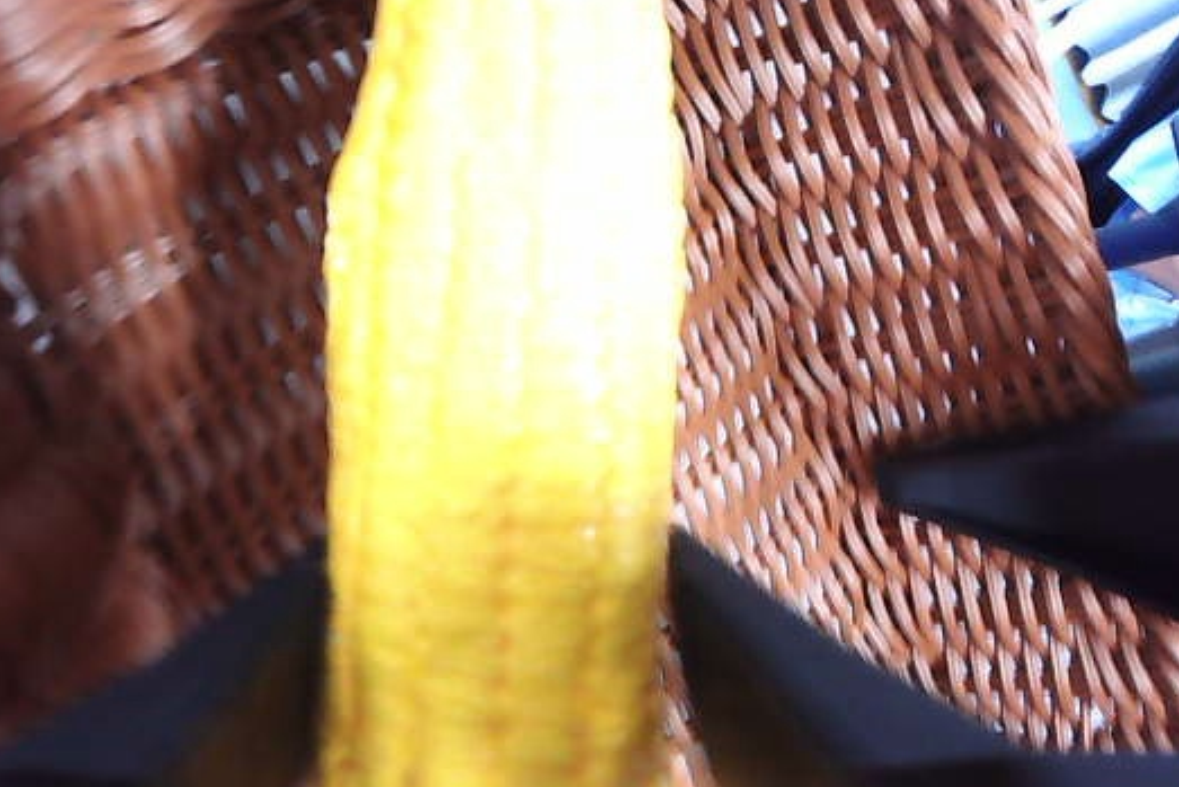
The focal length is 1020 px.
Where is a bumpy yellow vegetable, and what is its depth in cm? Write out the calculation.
Position in the image: (499, 379)
Endpoints: (327, 372), (677, 384)
Apparent size = √((677 − 327)² + (384 − 372)²) = 350 px
Physical size ≈ 4.3 cm
Depth = focal length × physical size ÷ apparent size = 1020 × 4.3 ÷ 350 = 12.5 cm
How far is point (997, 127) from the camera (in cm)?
19.7
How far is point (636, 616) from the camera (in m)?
0.125
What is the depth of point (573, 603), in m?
0.123
